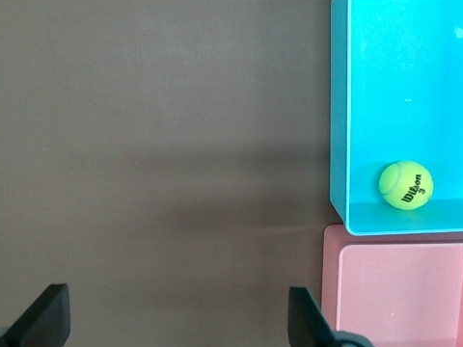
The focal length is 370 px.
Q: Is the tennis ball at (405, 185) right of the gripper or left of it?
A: Confirmed: right.
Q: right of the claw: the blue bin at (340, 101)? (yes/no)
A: Yes
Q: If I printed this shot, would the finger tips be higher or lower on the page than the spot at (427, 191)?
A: The finger tips are lower in the shot.
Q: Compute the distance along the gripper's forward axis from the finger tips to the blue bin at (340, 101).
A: 0.324 m along the approach axis.
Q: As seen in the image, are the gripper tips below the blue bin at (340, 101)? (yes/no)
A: Yes.
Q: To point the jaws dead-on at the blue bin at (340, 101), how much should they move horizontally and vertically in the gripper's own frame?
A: It's 0.184 m to the right and 0.098 m up in the gripper's frame.
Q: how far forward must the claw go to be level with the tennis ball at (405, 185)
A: That'd be 0.332 m.
